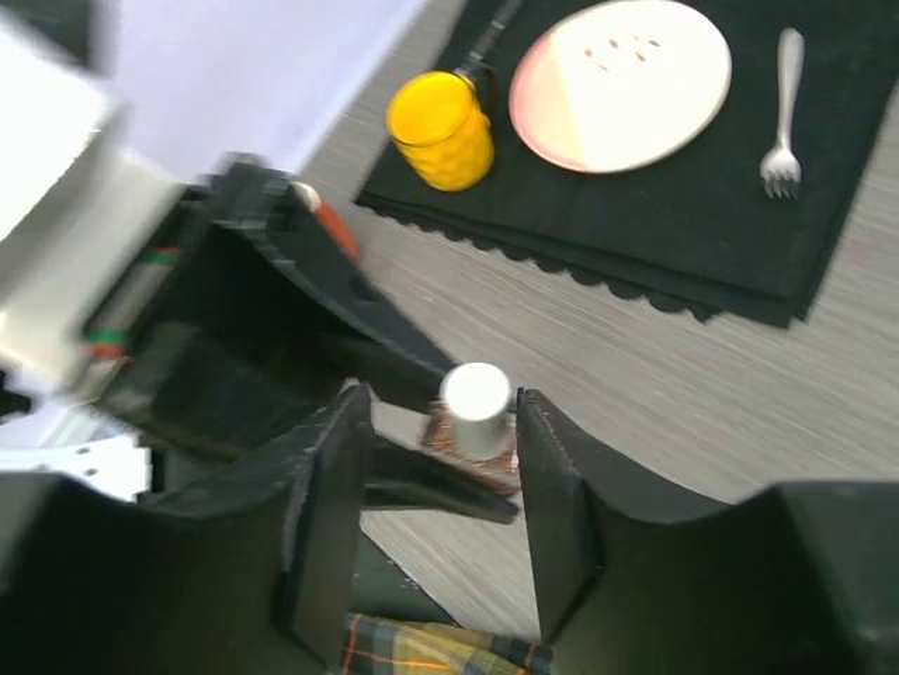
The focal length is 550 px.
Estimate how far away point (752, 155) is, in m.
0.48
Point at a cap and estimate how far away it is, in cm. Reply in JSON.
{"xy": [475, 394], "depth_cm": 13.5}
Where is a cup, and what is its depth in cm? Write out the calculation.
Pixel: (440, 130)
Opposite edges: (417, 78), (465, 188)
Apparent span = sqrt((465 - 417)**2 + (188 - 78)**2) = 120 px
Actual span ~ 11.8 cm
Distance from the camera = focal length * actual span / apparent span = 550 * 11.8 / 120 = 54.1 cm
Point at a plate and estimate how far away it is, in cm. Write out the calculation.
Pixel: (621, 85)
Opposite edges: (511, 122), (728, 49)
Apparent span = sqrt((728 - 511)**2 + (122 - 49)**2) = 229 px
Actual span ~ 21.4 cm
Distance from the camera = focal length * actual span / apparent span = 550 * 21.4 / 229 = 51.4 cm
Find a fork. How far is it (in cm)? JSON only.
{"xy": [783, 127], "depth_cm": 47.8}
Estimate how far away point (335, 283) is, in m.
0.16
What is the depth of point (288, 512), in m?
0.07
